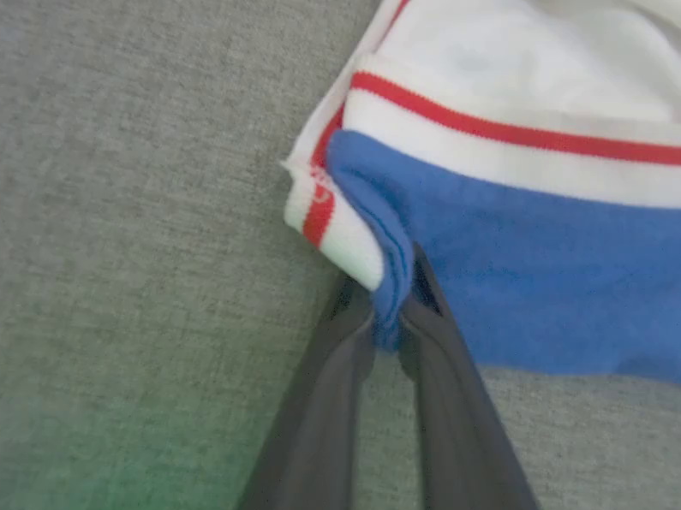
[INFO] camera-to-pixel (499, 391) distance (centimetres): 9
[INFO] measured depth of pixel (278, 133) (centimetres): 9
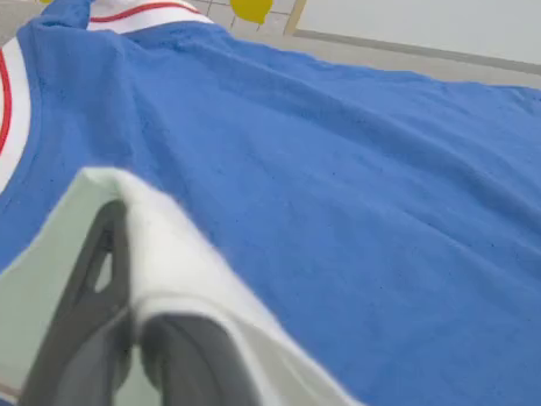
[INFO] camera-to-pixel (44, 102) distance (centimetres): 29
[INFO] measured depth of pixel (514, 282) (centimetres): 32
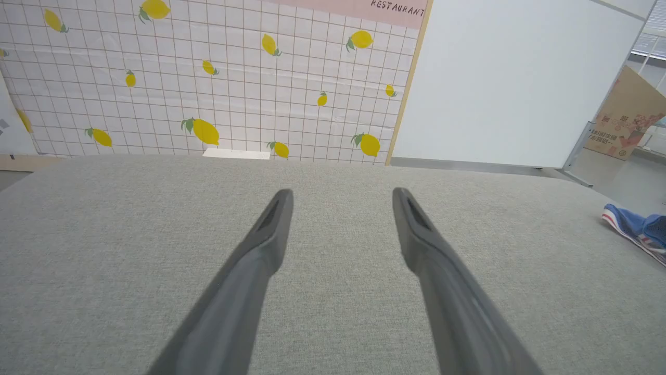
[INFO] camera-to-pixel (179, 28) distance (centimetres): 70
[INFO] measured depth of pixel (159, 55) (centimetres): 73
